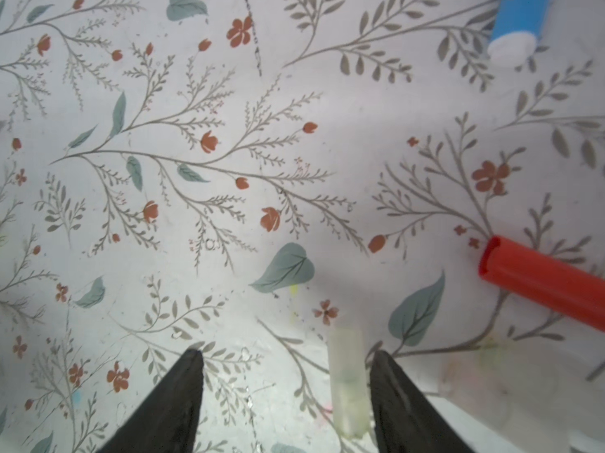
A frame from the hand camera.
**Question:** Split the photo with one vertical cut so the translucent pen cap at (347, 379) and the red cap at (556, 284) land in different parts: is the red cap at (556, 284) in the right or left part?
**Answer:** right

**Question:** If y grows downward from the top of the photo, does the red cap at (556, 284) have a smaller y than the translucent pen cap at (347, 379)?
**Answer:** yes

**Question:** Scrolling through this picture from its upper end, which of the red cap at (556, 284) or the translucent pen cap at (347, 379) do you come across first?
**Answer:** the red cap

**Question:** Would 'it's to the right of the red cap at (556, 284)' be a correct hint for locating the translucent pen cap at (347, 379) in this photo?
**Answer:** no

